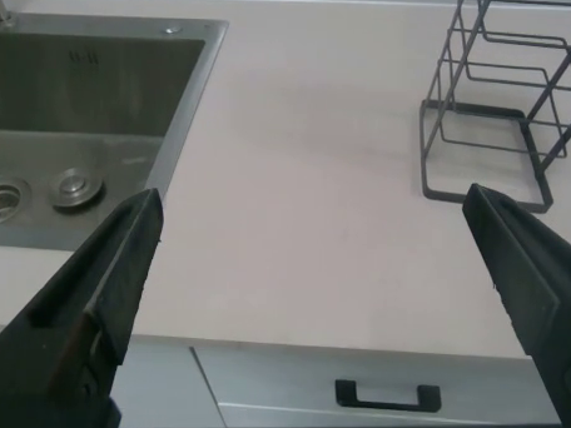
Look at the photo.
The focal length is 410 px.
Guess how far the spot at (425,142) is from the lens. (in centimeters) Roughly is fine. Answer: Looks like 44 centimeters.
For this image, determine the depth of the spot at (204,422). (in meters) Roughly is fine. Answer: Close to 0.54 meters.
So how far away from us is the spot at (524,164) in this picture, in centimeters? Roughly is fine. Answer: Roughly 43 centimeters.
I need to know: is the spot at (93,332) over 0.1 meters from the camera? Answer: no
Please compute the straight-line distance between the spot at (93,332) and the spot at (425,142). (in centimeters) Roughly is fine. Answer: Roughly 42 centimeters in a straight line.
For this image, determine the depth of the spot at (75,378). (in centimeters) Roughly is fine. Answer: Around 7 centimeters.
